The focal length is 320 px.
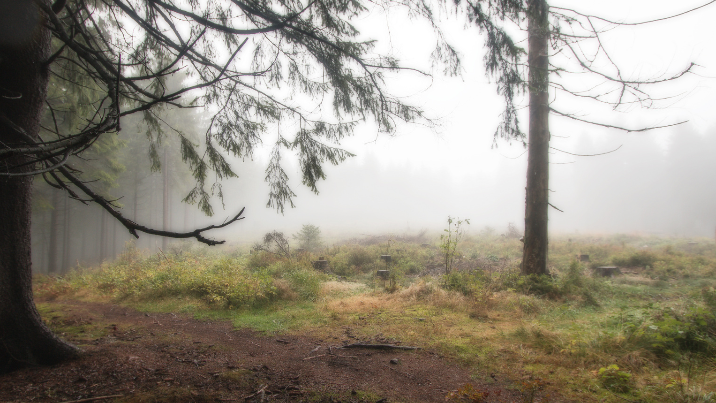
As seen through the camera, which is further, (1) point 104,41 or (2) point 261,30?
(1) point 104,41

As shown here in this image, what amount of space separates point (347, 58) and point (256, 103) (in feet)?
4.82

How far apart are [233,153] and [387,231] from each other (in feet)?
75.7

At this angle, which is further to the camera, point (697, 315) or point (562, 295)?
point (562, 295)

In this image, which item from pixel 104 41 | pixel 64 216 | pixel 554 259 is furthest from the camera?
pixel 64 216

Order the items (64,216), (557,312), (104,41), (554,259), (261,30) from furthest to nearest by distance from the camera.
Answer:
(64,216)
(554,259)
(557,312)
(104,41)
(261,30)

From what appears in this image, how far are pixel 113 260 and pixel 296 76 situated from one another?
19.7m

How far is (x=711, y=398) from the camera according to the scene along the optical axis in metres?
2.66

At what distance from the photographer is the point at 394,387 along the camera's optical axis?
298cm

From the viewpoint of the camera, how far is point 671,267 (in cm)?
929

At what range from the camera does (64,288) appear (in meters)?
8.28

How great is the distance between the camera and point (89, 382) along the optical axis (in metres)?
2.71

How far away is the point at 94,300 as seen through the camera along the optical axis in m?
7.13

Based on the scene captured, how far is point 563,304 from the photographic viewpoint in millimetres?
5917

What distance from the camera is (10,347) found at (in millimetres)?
2817

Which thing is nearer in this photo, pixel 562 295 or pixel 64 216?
pixel 562 295

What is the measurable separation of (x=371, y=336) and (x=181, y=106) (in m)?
3.81

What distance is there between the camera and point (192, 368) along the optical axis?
10.5ft

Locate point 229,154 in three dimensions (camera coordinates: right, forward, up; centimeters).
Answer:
(-194, 459, 69)

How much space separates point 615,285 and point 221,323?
8544mm

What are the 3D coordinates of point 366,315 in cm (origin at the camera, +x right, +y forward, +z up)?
(12, 566, -208)

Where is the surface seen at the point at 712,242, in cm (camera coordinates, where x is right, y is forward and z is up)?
(1961, 1914, -237)

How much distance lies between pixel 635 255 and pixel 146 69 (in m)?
13.8
